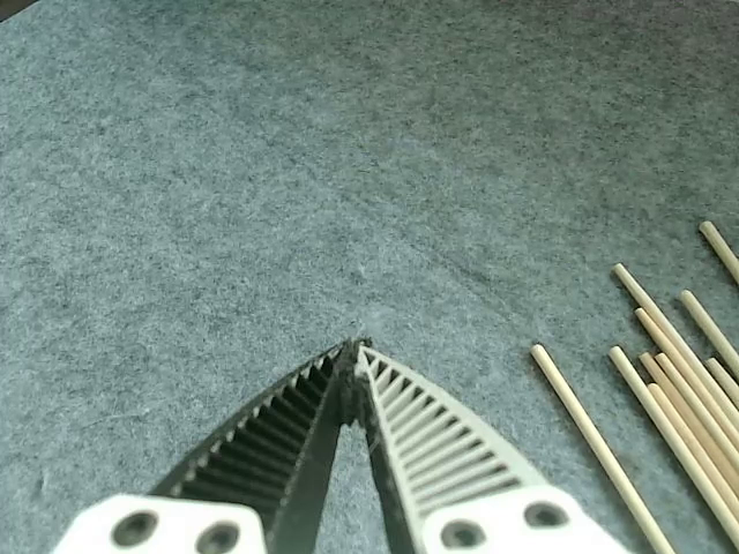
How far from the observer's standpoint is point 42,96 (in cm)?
30.3

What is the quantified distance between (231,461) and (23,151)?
271mm

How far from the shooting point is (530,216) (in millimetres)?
266

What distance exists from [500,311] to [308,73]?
0.186 metres

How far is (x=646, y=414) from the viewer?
217mm

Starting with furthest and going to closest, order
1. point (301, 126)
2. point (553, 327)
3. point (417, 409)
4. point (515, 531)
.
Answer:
point (301, 126) → point (553, 327) → point (417, 409) → point (515, 531)

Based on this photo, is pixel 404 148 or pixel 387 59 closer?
pixel 404 148

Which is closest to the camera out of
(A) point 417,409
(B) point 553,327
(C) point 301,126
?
(A) point 417,409

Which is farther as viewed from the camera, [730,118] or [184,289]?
[730,118]

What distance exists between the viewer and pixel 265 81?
0.312 meters

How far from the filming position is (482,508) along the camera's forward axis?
0.075 meters

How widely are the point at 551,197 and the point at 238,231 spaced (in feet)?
0.529

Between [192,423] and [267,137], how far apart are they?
0.518 ft

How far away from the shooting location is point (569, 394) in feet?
0.710

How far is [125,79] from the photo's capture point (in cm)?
31.1

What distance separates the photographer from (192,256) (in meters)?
0.252

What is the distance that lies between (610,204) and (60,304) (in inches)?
10.68

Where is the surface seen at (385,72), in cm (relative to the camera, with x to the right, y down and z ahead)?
(1.0, -12.5, 31.8)

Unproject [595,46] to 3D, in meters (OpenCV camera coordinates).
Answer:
(0.143, -0.146, 0.332)

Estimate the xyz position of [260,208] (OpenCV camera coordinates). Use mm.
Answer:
(-56, -36, 266)

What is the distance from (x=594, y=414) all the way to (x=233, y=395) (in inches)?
5.91

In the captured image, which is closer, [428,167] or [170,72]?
[428,167]

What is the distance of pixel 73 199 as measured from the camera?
0.267m
